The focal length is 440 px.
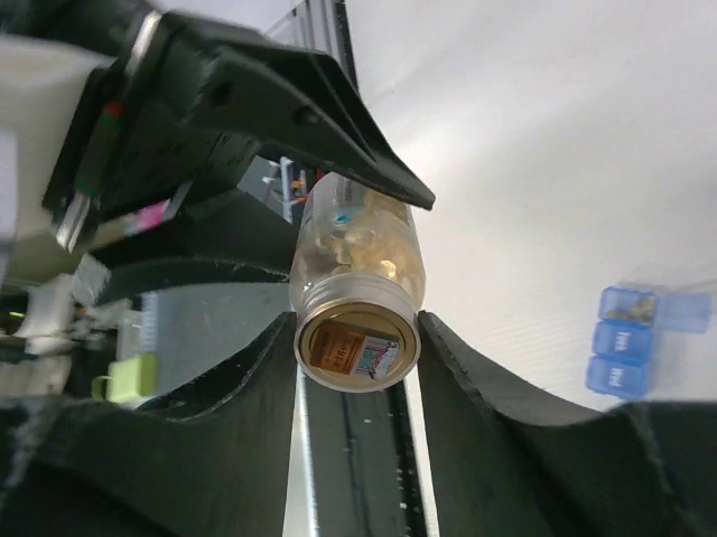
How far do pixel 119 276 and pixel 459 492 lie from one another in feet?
0.388

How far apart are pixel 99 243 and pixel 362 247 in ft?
0.277

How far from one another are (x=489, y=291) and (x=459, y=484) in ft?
1.200

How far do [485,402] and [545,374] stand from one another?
0.352 meters

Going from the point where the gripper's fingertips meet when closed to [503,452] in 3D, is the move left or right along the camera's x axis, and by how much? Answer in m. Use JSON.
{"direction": "right", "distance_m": 0.020}

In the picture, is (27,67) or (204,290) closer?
(27,67)

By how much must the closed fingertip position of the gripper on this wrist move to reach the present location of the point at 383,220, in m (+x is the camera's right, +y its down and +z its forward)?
(0.010, -0.033, 0.010)

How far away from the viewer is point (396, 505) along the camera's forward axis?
437 mm

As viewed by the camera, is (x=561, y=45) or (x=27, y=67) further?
(x=561, y=45)

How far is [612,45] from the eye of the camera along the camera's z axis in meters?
0.418

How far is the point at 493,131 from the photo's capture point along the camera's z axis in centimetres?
47.3

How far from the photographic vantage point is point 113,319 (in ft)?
2.754

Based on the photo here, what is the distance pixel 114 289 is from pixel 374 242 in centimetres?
8.7

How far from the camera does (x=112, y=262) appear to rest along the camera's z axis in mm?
136

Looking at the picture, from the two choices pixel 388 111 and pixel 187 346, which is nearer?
pixel 388 111

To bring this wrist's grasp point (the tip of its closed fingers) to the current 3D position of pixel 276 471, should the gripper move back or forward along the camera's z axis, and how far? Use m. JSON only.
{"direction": "back", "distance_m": 0.051}

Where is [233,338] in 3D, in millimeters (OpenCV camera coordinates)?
(-185, 109, 636)

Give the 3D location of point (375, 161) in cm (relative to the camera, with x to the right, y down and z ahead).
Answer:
(0.6, -4.0, 17.3)

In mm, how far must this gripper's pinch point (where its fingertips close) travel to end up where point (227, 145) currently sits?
84

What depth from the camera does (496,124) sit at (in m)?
0.472

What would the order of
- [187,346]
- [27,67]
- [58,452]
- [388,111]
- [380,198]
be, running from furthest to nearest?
[187,346] > [388,111] > [380,198] > [27,67] > [58,452]

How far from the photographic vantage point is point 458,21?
53.5cm

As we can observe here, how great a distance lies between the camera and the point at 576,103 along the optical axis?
1.397ft

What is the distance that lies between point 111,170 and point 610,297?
0.361 metres

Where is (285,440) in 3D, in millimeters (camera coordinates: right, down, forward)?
(-19, 45, 110)

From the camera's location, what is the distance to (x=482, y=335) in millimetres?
428

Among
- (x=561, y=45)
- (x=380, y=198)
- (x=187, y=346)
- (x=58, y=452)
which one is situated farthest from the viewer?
(x=187, y=346)
